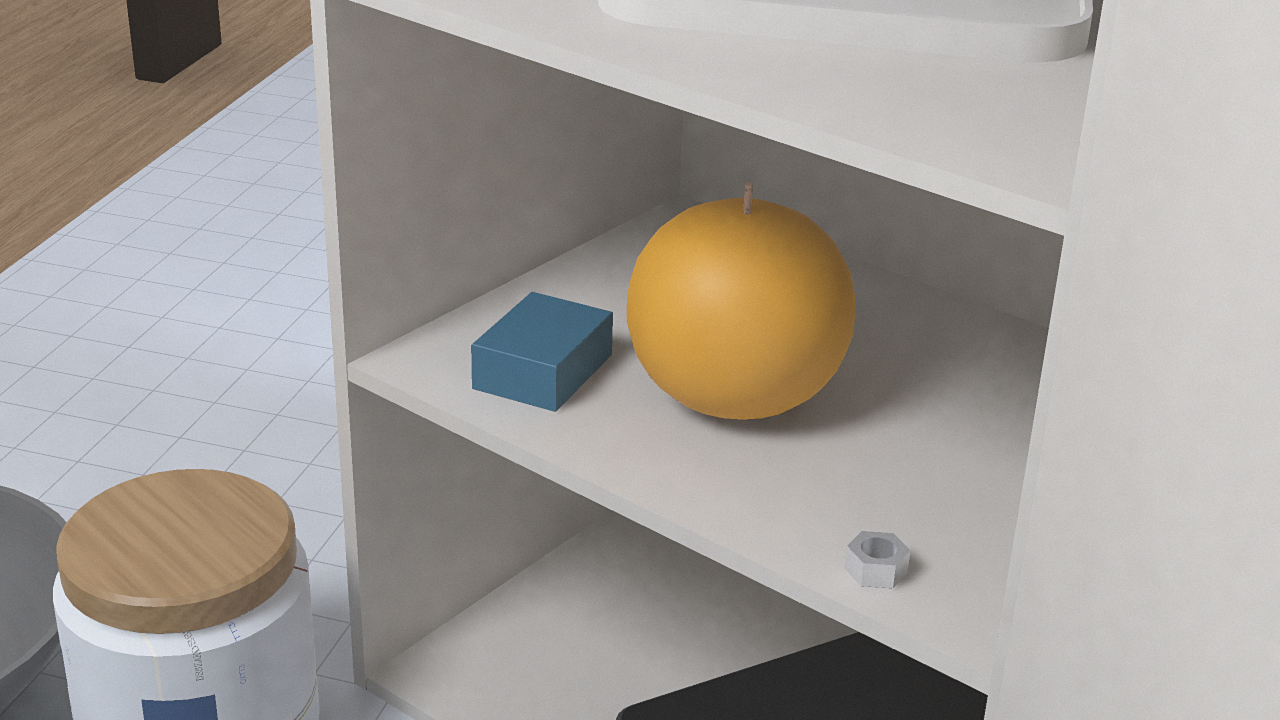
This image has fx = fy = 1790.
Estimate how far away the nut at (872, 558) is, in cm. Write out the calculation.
True size ≈ 1.8 cm
Edge pixels: (846, 557), (908, 561)
Size in the image = √((908 - 846)² + (561 - 557)²) = 62 px
Distance = focal length × true size / size in the image = 1790 × 1.8 / 62 = 52.0 cm
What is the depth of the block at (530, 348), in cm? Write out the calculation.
True size ≈ 4.3 cm
Edge pixels: (481, 336), (600, 365)
Size in the image = √((600 - 481)² + (365 - 336)²) = 122 px
Distance = focal length × true size / size in the image = 1790 × 4.3 / 122 = 63.1 cm
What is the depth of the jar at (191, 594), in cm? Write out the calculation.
True size ≈ 8.7 cm
Edge pixels: (53, 594), (310, 594)
Size in the image = 310 - 53 = 257 px
Distance = focal length × true size / size in the image = 1790 × 8.7 / 257 = 60.6 cm
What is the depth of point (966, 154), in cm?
44.3
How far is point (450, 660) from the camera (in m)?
0.701
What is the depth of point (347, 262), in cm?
60.4
